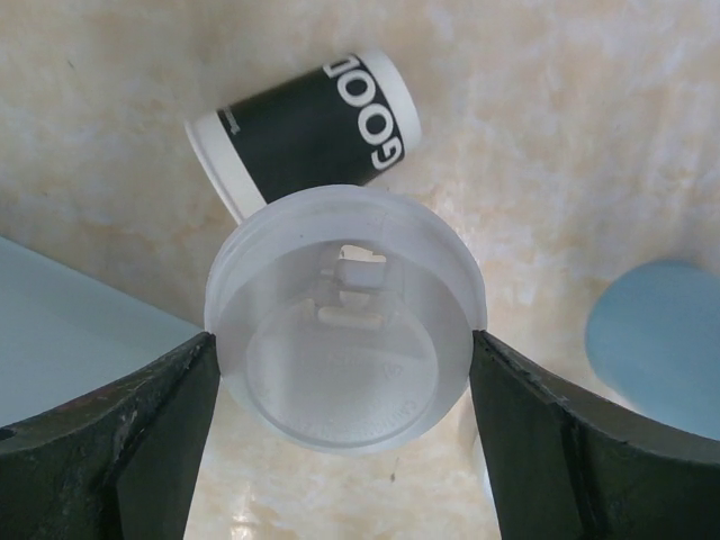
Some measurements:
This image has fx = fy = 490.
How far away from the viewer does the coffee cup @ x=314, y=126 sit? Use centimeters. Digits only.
24.8
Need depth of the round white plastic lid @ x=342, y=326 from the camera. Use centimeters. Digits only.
14.0
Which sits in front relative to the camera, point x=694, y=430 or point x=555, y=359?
point x=694, y=430
